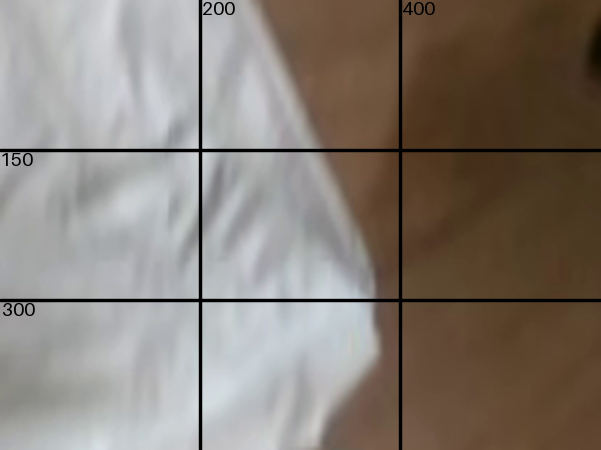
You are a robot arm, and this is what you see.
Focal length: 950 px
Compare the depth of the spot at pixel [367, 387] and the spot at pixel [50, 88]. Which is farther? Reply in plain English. Looks like the spot at pixel [367, 387].
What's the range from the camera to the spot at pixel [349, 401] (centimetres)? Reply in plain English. 35.8 cm from the camera.
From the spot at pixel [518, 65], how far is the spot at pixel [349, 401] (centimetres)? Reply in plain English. Straight line: 14.7 cm.
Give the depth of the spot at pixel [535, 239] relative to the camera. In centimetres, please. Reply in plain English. The camera is 39.4 cm from the spot at pixel [535, 239].
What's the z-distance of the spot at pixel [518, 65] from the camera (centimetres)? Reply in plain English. Estimated at 38.4 cm.
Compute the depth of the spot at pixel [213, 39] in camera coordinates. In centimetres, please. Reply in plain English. That's 32.1 cm.
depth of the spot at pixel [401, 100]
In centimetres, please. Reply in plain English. Around 35.9 cm.
